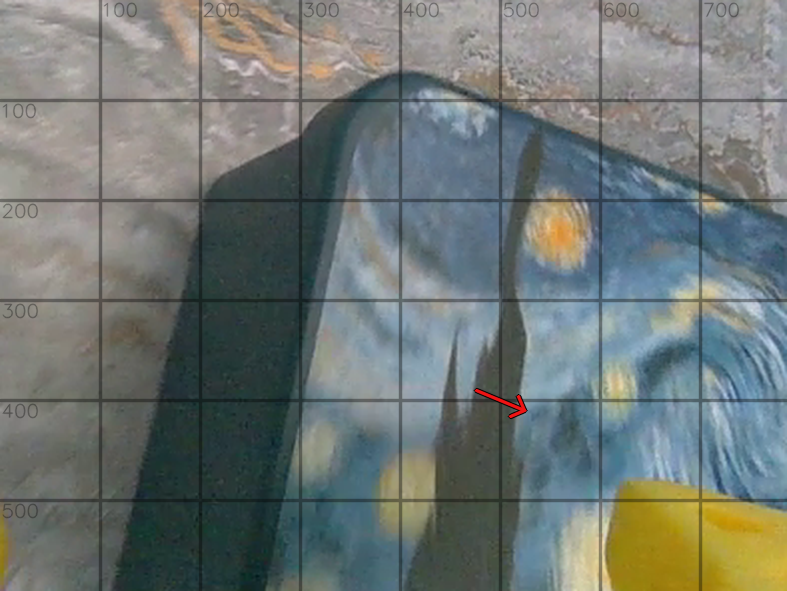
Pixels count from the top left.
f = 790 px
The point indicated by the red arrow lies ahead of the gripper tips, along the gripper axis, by 1 inch.
